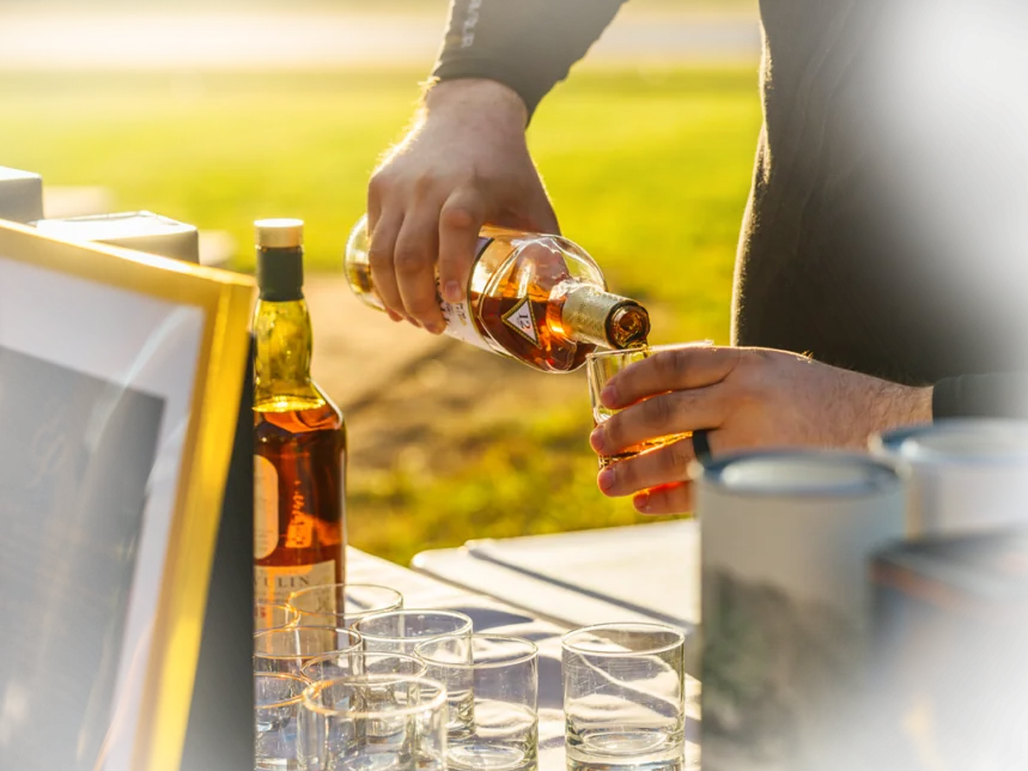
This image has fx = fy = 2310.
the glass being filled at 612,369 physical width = 0.07m
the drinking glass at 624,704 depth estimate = 1.33m
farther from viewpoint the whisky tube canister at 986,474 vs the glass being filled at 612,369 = the glass being filled
